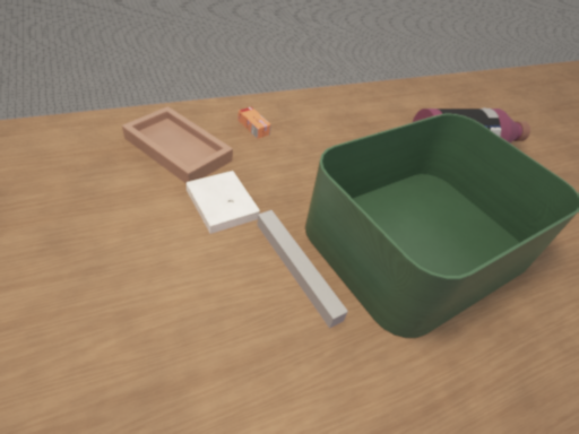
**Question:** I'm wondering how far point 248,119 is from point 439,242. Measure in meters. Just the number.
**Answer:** 0.309

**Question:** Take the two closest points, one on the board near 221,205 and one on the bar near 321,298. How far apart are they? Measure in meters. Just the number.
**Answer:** 0.008

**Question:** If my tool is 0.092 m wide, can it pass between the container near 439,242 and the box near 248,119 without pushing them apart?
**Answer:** Yes

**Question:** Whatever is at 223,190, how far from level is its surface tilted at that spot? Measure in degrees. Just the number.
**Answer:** 0

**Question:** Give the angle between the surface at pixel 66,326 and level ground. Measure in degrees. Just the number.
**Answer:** 0

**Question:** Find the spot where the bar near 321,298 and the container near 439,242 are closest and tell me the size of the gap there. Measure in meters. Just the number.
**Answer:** 0.025

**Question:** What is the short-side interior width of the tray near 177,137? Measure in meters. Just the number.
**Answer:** 0.058

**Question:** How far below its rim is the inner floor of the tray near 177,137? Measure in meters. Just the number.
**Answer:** 0.012

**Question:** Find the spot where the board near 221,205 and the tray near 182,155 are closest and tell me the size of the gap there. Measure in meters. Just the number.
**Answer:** 0.007

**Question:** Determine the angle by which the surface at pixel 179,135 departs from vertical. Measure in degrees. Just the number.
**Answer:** 89

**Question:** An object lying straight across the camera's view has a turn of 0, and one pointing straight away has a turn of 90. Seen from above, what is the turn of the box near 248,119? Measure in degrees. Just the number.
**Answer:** 53

